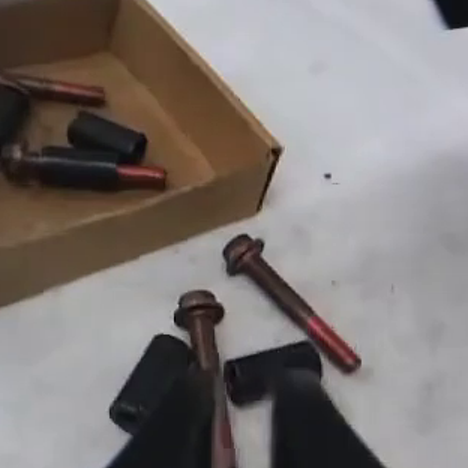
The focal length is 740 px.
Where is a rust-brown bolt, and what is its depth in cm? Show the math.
Location: (243, 252)
Opposite edges: (228, 243), (355, 351)
Size in pixels = sqrt((355 - 228)^2 + (351 - 243)^2) = 167 px
Physical size: about 6.9 cm
Depth = focal length * physical size / size in pixels = 740 * 6.9 / 167 = 30.6 cm
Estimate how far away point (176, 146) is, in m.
0.372
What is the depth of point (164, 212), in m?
0.300
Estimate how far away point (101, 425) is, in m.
0.259
